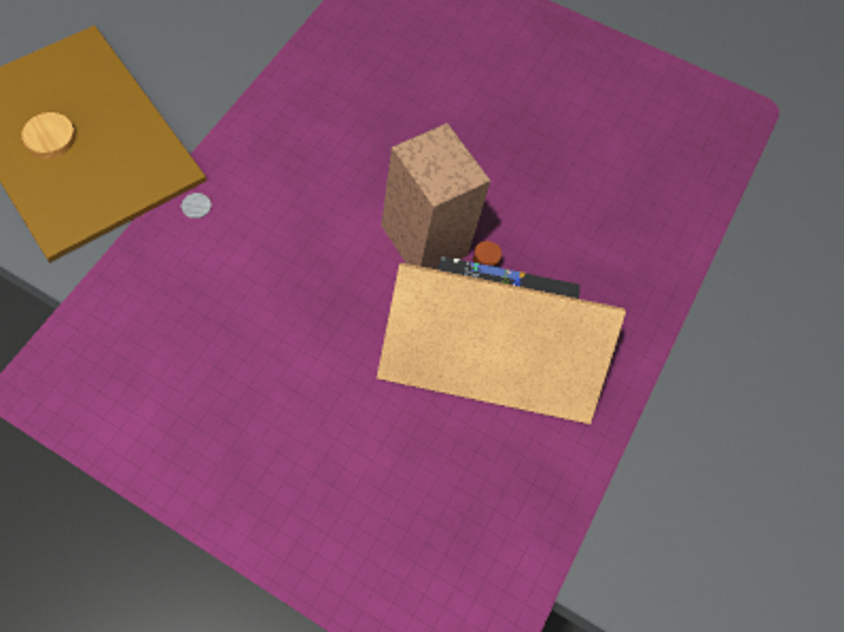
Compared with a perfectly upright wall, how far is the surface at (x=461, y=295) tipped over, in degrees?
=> 38°.
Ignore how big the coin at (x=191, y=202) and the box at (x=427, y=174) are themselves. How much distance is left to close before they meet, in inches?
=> 5.7 in.
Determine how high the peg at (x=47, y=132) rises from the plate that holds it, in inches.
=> 0.4 in.
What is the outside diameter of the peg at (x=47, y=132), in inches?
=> 1.7 in.
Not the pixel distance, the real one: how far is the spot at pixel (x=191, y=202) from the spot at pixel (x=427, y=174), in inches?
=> 8.7 in.
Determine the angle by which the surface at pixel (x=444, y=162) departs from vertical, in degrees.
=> 90°.
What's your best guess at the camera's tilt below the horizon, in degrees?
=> 63°.
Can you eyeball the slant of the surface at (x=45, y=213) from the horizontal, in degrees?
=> 0°.
